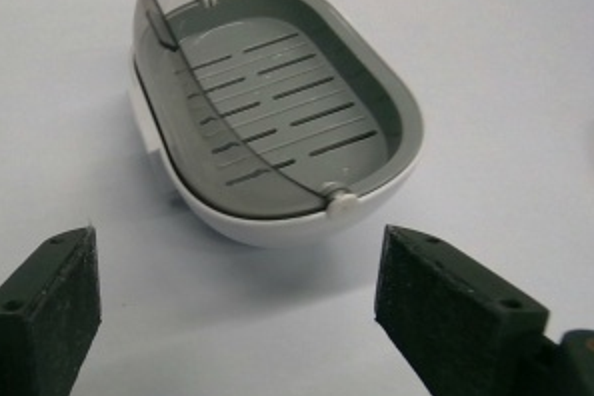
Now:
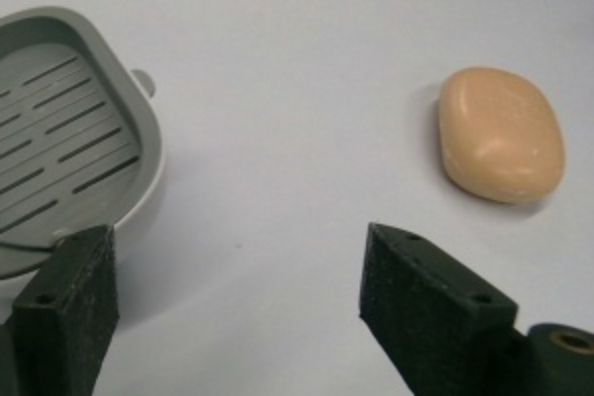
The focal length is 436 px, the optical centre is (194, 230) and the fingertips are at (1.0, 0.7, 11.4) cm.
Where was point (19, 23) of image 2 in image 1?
out of view
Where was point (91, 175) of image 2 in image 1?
[326, 141]
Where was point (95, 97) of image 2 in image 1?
[322, 71]
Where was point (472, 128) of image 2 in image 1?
out of view
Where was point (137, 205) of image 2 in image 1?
[396, 173]
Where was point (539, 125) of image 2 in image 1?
out of view
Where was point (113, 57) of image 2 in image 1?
[357, 35]
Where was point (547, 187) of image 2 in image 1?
out of view
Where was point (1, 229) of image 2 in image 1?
[239, 178]
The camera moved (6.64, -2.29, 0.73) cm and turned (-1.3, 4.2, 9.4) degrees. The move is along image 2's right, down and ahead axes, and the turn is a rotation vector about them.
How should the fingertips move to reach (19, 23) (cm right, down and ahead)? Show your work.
In image 1: out of view, so can't triangulate
Depth by eye ≈ 18.6 cm
Right of the camera ≈ -7.6 cm
Down from the camera ≈ -8.9 cm
From the fingertips = (right, down, depth) - fingertips = (-7.6, -8.9, 18.6) - (1.0, 0.7, 11.4) = (-8.6, -9.6, 7.2) cm
Between the fingers? no
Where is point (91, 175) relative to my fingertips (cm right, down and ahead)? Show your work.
In image 1: (326, 141)
Lens distortion: small
Corrected for the turn = (326, 141) rotated by (1.3, -4.2, -9.4) degrees = (276, 115)
Shift in x = 276 - 91 = 185 px
Pixels from centre = 276 - 194 = 82 px
Depth = (focal length × move right - pixels from centre × move ahead) / shift = (436 × 6.64 - 82 × 0.73) / 185 = (2895.04 - 59.86) / 185 = 2835.18 / 185 = 15.3 cm
Right of the camera = (x - centre x) × depth / focal length = (91 - 194) × 15.3 / 436 = -3.6 cm
Down from the camera = (y - centre y) × depth / focal length = (175 - 230) × 15.3 / 436 = -1.9 cm
From the fingertips = (right, down, depth) - fingertips = (-3.6, -1.9, 15.3) - (1.0, 0.7, 11.4) = (-4.6, -2.6, 3.9) cm
Between the fingers? no
